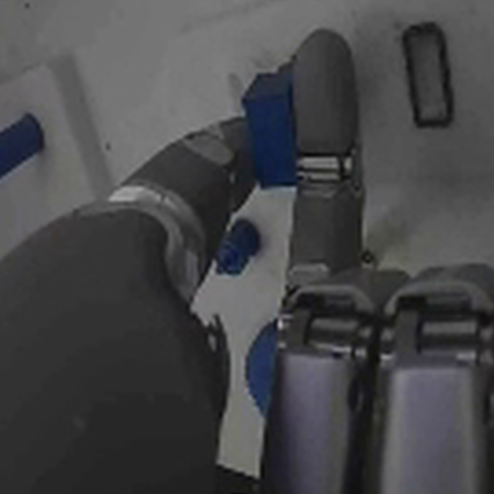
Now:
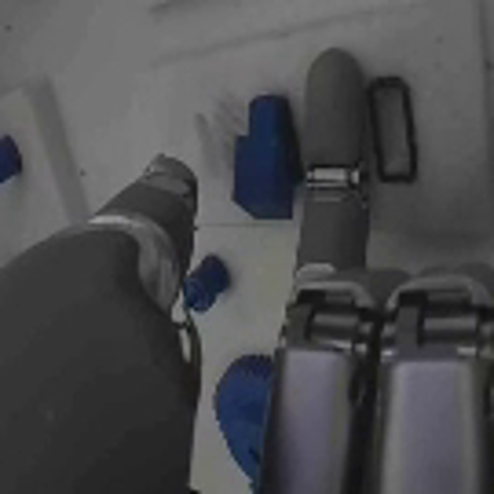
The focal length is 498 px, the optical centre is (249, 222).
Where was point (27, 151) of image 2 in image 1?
[50, 128]
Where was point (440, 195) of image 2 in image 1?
[475, 138]
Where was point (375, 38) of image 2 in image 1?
out of view
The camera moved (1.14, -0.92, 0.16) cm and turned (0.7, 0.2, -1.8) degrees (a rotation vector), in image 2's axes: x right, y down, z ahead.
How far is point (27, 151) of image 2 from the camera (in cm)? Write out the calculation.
In image 1: (50, 128)
Lens distortion: too large to triangulate
Depth ~ 22.0 cm
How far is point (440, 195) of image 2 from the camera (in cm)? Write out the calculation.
In image 1: (475, 138)
Lens distortion: too large to triangulate
Depth ~ 12.8 cm
